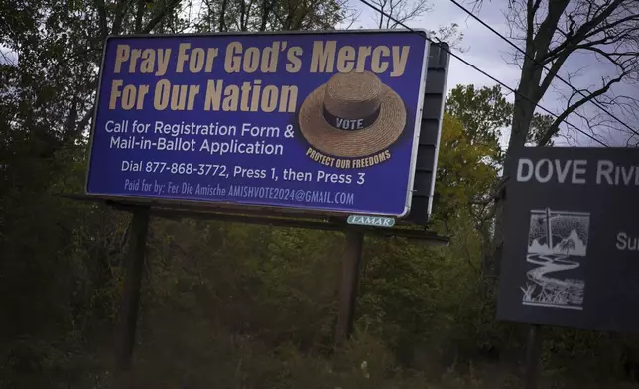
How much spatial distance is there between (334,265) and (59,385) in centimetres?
905

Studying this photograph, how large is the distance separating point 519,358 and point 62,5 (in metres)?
11.0

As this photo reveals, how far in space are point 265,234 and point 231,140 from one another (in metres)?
8.21

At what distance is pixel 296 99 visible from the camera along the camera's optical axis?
12719 millimetres

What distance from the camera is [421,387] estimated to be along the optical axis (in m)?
12.2

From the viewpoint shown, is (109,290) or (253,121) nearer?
(253,121)

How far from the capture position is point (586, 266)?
30.6ft

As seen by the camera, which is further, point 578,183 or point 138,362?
point 138,362

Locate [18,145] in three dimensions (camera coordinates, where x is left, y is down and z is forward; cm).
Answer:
(491, -80, 1381)

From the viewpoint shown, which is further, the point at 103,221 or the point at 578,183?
the point at 103,221

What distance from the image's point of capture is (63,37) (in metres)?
16.3

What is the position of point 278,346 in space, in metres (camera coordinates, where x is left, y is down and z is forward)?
(0.78, 2.88, 16.02)

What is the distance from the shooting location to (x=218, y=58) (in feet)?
44.0

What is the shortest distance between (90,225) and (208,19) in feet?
24.6

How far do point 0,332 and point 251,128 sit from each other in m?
5.29

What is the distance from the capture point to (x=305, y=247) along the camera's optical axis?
65.8ft

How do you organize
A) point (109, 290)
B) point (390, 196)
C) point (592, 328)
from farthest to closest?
point (109, 290) → point (390, 196) → point (592, 328)

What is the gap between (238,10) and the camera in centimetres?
2436

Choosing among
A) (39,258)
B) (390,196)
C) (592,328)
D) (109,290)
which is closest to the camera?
(592,328)

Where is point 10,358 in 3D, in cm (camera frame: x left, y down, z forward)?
(453, 241, 1242)

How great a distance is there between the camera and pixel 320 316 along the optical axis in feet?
62.3

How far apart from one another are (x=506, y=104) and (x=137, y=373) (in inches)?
1049

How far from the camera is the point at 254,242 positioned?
20797mm
